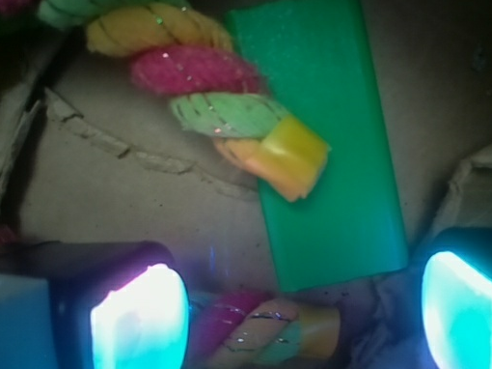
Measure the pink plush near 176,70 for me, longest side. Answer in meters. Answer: About 0.021 meters.
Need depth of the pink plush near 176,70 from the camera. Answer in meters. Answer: Maybe 0.050 meters.
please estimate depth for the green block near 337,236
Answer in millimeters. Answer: Its depth is about 65 millimeters.
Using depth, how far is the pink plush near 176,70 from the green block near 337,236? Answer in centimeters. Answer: The distance is about 4.4 centimeters.
